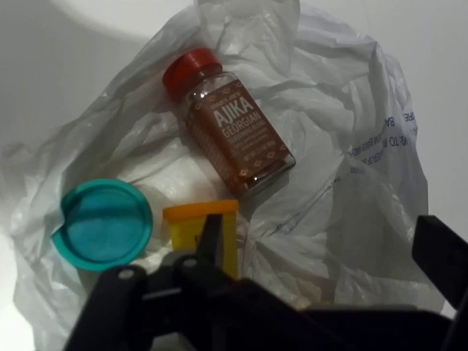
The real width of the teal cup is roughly five centimetres.
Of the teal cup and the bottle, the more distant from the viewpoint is the bottle.
